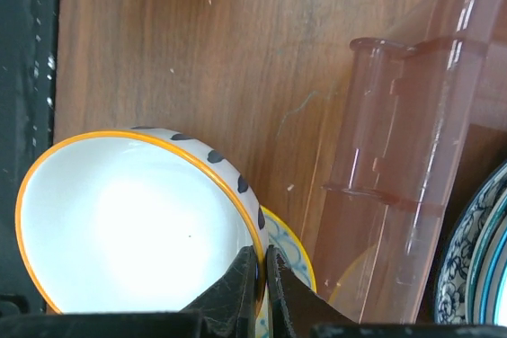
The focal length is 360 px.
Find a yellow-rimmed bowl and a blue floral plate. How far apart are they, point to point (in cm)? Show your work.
Yellow-rimmed bowl: pixel (137, 216), depth ≈ 17.2 cm
Blue floral plate: pixel (282, 238), depth ≈ 19.7 cm
Gap across the image ≈ 7.3 cm
Depth gap = 19.7 - 17.2 = 2.5 cm
Distance = √(gap across the image² + depth gap²) = √(7.3² + 2.5²) = 7.7 cm
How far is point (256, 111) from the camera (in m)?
0.240
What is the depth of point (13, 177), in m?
0.229
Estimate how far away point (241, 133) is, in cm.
24.2
